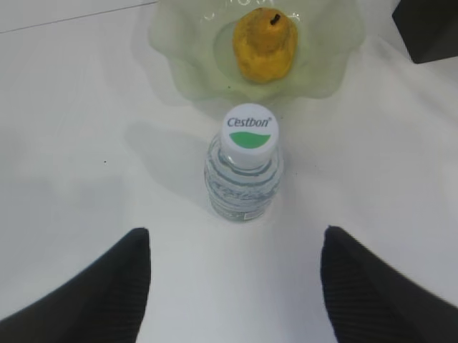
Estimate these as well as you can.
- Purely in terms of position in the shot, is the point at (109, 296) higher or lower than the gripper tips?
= lower
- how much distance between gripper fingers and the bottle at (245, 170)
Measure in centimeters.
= 8.6
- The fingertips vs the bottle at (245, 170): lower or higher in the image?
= lower
